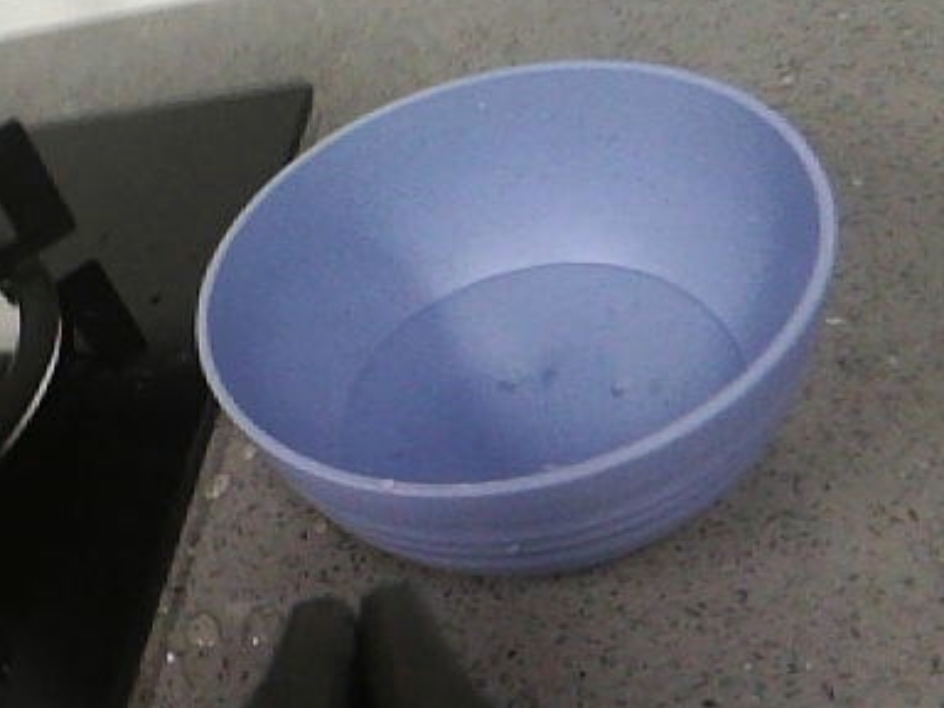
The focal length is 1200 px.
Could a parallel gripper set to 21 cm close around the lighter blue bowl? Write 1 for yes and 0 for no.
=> 1
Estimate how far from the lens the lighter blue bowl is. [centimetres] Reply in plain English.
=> It's about 34.5 cm away.
